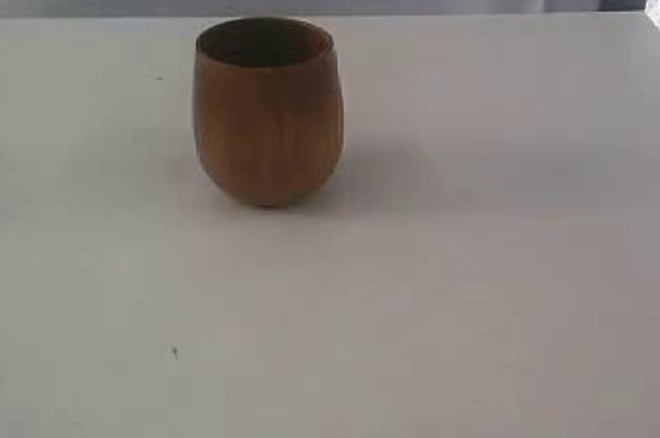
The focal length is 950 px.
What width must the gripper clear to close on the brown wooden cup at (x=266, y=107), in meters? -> About 0.074 meters, judging by the image.
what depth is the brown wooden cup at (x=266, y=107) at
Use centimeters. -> 44.5 centimeters or so.
